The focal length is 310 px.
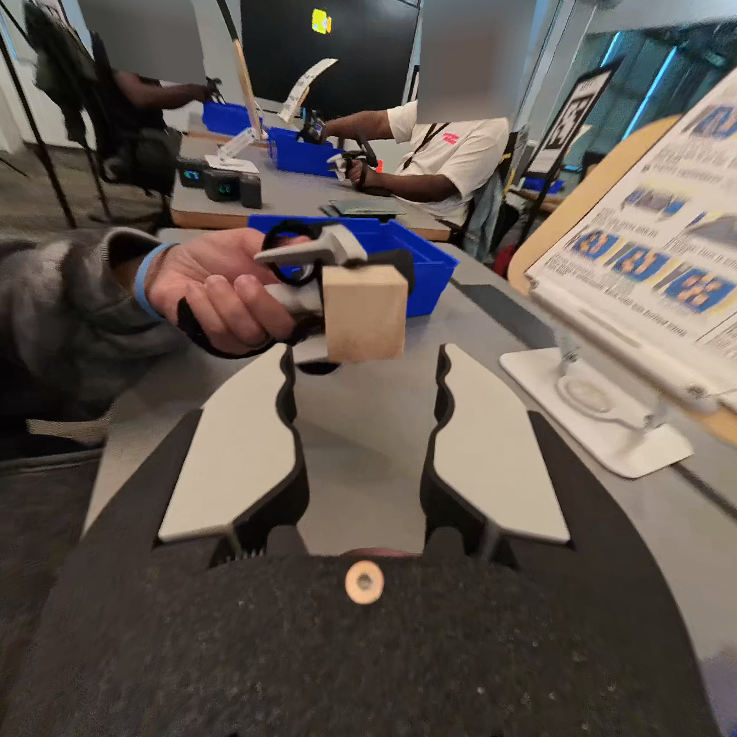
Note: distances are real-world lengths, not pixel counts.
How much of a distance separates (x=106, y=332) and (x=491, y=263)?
2.98 m

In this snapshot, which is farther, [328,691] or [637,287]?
[637,287]

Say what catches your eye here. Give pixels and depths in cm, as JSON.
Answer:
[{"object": "grey table", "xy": [358, 439], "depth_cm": 32.2}, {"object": "white stand", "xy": [598, 418], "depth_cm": 41.0}, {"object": "blue bin", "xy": [423, 275], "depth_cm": 48.3}]

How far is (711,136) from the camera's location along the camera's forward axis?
1.034 ft

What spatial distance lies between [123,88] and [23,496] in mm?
2233

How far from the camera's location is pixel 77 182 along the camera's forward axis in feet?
9.73

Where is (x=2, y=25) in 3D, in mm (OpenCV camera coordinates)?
(-3404, -3193, 2879)

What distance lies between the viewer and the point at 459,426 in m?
0.08

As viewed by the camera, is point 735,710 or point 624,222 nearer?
point 735,710

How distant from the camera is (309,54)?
3.01 m

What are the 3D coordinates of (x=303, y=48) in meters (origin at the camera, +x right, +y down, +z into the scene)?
(-0.628, -3.072, 2.966)

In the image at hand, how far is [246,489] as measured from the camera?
67 millimetres

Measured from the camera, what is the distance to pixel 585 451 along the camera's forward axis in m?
0.37

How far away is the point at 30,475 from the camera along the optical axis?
11.78 inches

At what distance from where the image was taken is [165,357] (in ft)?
1.20

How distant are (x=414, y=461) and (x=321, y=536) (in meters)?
0.12

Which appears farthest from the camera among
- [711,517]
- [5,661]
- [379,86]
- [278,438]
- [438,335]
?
[379,86]

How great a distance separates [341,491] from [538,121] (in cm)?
668.1
